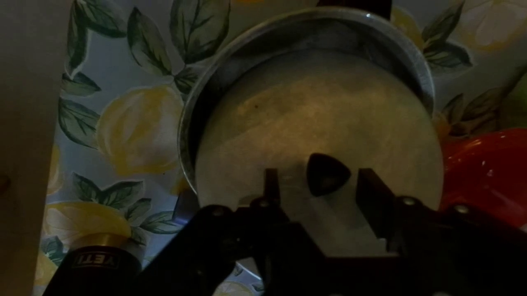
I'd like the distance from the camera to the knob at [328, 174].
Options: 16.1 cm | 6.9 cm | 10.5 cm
16.1 cm

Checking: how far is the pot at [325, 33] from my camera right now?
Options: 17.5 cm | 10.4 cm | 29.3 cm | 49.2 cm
17.5 cm

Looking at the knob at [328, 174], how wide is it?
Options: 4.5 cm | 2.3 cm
2.3 cm

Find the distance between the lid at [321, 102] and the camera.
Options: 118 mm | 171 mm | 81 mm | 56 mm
171 mm

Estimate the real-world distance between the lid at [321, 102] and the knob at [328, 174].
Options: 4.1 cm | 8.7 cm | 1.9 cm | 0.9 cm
4.1 cm

